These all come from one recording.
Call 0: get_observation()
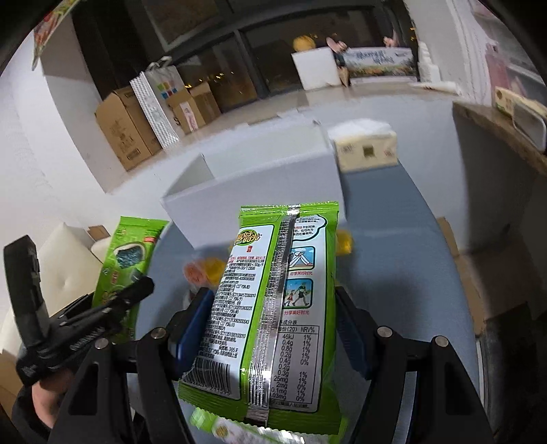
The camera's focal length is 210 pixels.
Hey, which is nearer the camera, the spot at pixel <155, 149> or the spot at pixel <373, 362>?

the spot at pixel <373, 362>

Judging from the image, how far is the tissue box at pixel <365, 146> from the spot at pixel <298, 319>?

~15.3 in

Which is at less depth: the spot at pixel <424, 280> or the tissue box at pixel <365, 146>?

the spot at pixel <424, 280>

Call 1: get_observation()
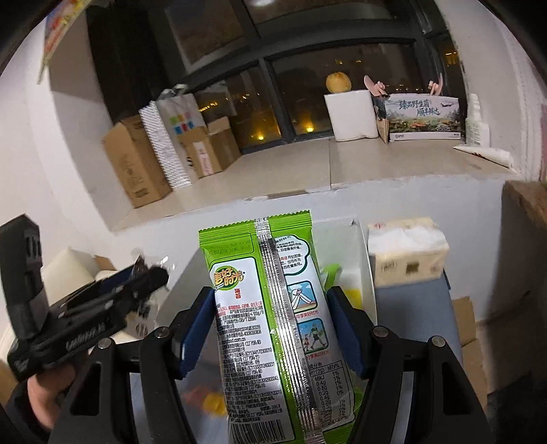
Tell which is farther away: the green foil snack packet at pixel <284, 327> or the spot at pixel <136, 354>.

the green foil snack packet at pixel <284, 327>

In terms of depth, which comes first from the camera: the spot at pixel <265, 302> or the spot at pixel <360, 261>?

the spot at pixel <265, 302>

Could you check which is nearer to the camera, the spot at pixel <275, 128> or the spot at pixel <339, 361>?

the spot at pixel <339, 361>

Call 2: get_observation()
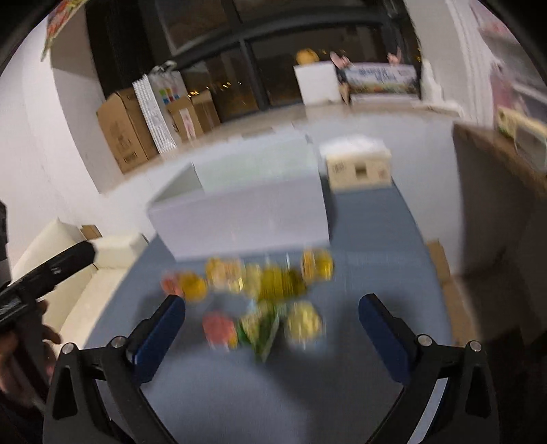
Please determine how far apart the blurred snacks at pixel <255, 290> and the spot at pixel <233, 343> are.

~2.9 in

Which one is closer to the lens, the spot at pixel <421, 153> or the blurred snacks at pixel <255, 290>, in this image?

the blurred snacks at pixel <255, 290>

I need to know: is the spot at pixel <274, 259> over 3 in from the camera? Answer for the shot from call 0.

yes

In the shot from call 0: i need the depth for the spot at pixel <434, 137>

~16.4 in

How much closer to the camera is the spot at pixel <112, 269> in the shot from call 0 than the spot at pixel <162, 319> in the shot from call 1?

3.4 in

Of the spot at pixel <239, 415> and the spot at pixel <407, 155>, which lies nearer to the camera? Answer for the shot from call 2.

the spot at pixel <239, 415>

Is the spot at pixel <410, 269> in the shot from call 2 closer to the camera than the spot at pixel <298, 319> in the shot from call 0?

no

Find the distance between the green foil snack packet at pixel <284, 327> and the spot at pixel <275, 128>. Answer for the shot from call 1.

~37.4 in

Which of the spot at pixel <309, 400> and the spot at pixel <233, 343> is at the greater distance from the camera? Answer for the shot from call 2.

the spot at pixel <233, 343>

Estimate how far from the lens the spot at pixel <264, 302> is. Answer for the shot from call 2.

~9.7 in

